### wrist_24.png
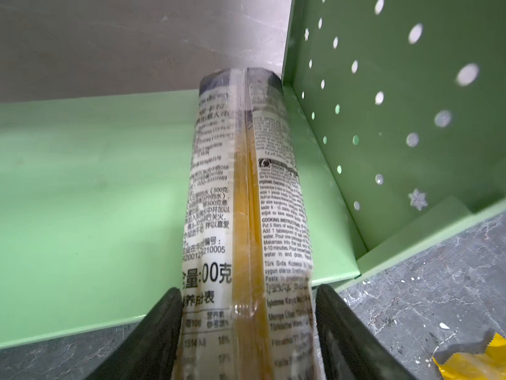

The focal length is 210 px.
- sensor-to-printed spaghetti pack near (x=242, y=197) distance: 0.120 m.
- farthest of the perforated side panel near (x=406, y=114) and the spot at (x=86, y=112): The spot at (x=86, y=112).
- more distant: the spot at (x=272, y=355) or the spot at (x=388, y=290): The spot at (x=388, y=290).
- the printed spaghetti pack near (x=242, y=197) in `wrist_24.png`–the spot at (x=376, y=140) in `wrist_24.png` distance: 0.079 m.
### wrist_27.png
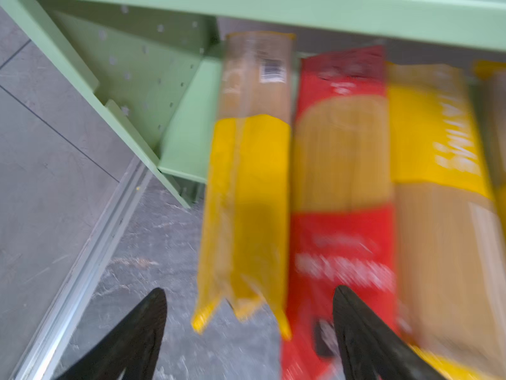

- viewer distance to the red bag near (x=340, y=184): 0.163 m.
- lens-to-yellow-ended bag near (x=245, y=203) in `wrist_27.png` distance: 0.157 m.
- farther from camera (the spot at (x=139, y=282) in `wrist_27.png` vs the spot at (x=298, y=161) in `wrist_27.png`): The spot at (x=139, y=282) in `wrist_27.png`.
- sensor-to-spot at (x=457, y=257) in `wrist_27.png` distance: 0.141 m.
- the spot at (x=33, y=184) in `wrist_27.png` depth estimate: 0.256 m.
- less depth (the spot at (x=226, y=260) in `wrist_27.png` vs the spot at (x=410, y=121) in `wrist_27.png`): The spot at (x=226, y=260) in `wrist_27.png`.
